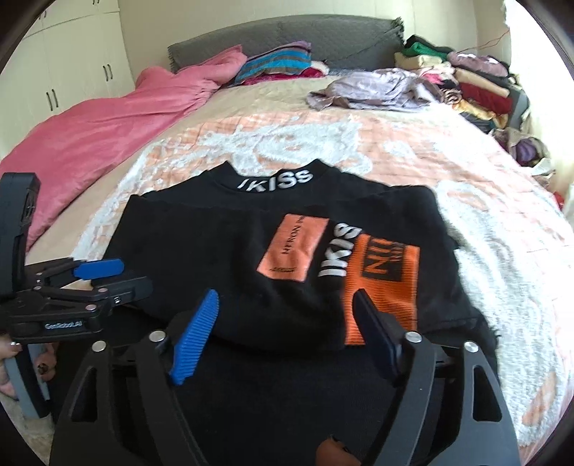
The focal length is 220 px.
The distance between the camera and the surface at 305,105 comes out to 63 centimetres.
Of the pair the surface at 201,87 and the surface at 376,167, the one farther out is the surface at 201,87.
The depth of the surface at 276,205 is 23 centimetres.
